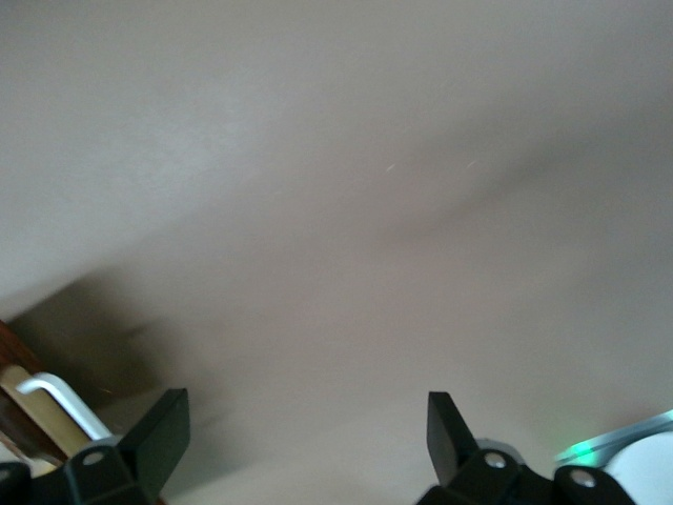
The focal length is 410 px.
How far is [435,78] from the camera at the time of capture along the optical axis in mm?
425

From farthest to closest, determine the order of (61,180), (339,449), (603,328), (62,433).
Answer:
(339,449) → (603,328) → (61,180) → (62,433)

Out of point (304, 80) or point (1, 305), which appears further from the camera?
point (1, 305)

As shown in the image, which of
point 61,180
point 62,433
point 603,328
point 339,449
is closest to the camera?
point 62,433

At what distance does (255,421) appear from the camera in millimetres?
577

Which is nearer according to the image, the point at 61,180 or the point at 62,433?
the point at 62,433

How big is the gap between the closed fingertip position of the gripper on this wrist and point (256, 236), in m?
0.35

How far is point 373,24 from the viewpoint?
411 mm

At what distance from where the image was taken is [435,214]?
472mm

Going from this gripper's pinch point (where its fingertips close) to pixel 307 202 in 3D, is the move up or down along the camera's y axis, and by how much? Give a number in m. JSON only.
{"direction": "up", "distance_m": 0.120}

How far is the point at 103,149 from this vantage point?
0.46 meters

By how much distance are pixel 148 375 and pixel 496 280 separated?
1.569 feet

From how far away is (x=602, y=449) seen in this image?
575mm

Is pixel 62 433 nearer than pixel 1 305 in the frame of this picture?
Yes

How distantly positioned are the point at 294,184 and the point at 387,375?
27.9 centimetres

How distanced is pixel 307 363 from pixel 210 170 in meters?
0.27

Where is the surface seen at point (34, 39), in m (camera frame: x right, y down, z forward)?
(-0.321, -0.226, 0.426)

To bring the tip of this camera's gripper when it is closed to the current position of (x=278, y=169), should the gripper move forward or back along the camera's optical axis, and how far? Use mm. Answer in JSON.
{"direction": "forward", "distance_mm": 298}

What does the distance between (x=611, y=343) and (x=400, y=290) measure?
284mm

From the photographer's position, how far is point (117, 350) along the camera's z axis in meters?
0.55

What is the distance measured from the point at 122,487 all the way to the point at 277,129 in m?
0.40

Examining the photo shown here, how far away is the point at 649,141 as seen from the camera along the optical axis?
1.435 ft

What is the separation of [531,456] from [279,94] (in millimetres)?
595

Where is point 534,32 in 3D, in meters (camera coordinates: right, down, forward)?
(0.198, -0.225, 0.408)

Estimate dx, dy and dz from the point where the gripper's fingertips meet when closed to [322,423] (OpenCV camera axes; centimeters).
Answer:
(-1.3, 18.0, 41.2)

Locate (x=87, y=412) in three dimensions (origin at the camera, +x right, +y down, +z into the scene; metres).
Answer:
(-0.258, 0.163, 0.413)

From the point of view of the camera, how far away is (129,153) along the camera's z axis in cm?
46.1
